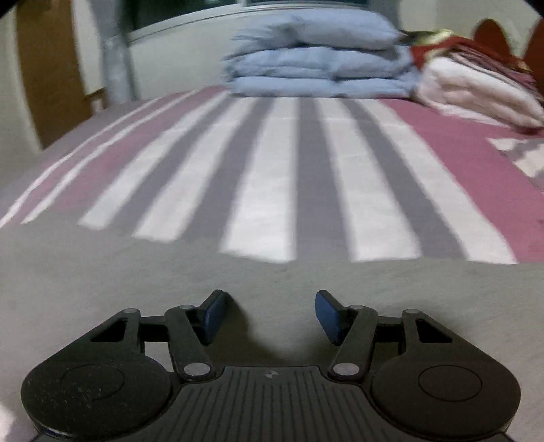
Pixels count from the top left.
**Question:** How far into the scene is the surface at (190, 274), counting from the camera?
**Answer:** Around 17.3 centimetres.

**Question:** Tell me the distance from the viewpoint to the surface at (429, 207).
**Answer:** Around 21.4 centimetres.

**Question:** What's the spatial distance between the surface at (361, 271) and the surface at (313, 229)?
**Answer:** Around 5.3 centimetres.

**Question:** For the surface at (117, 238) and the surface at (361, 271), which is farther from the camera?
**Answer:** The surface at (117, 238).

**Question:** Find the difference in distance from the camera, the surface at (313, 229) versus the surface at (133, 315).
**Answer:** Around 11.9 centimetres.

